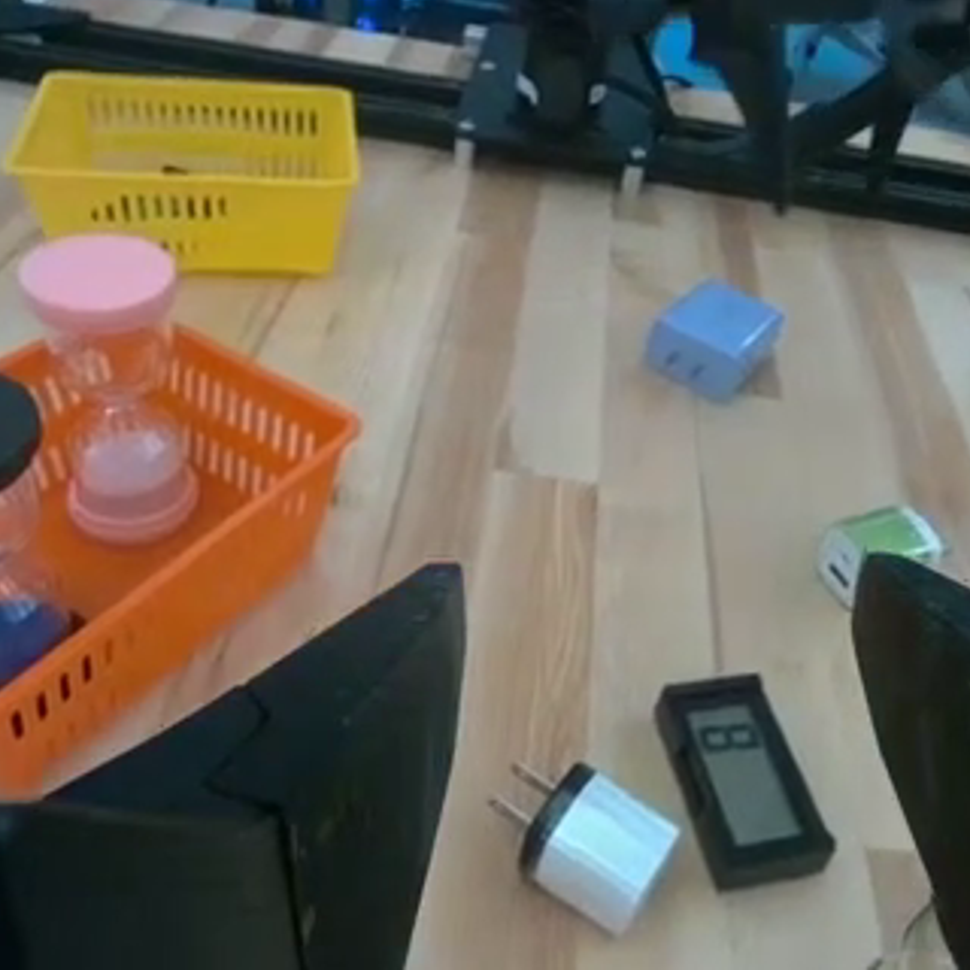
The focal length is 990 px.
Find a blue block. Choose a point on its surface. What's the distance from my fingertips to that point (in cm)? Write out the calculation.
Where the fingertips would meet: pixel (673, 605), depth ≈ 11.0 cm
Blue block: pixel (713, 334), depth ≈ 46.0 cm
Ahead = object depth − fingertip depth = 46.0 − 11.0 = 35.0 cm
Right of the fingertips ≈ 5.1 cm
Down from the fingertips ≈ -6.5 cm
Straight-line distance = √(ahead² + right² + down²) = √(35.0² + 5.1² + (-6.5)²) = 36.0 cm
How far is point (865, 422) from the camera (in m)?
0.471
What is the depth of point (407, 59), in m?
0.735
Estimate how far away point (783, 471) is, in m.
0.433
